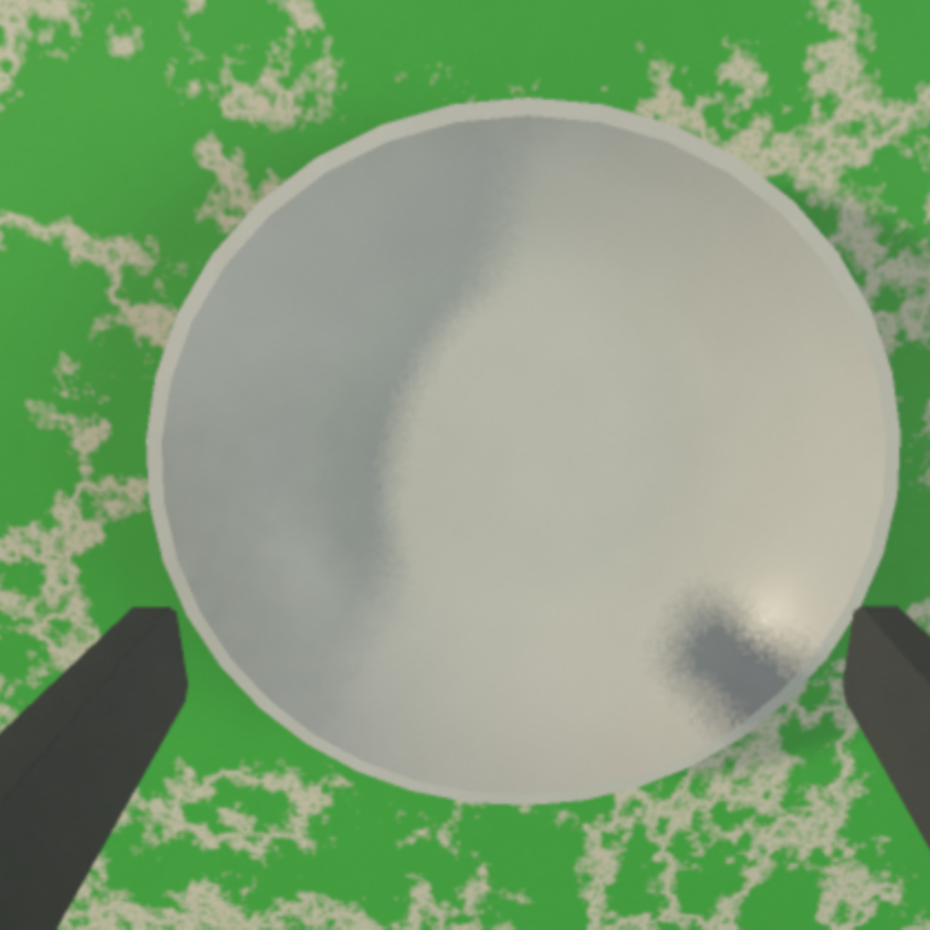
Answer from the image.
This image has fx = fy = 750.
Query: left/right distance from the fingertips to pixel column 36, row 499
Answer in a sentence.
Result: Seen from the wrist camera, pixel column 36, row 499 is offset from the fingertips by 11.9 centimetres to the left.
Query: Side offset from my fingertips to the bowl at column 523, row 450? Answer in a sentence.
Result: The left/right displacement of the bowl at column 523, row 450 relative to the tool tip is 0.2 centimetres to the right.
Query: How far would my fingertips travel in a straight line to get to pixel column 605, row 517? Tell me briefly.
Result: Distance from the fingertips to pixel column 605, row 517: 7.3 centimetres.
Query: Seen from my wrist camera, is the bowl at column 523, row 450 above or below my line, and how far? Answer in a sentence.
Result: In the end effector frame, the vertical misalignment between the approach axis and the bowl at column 523, row 450 is 0.6 centimetres up.
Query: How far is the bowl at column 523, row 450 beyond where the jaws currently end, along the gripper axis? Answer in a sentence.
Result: The approach-axis offset between the TCP and the bowl at column 523, row 450 is 6.9 centimetres.
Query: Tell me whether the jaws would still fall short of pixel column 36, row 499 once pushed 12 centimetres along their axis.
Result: No.
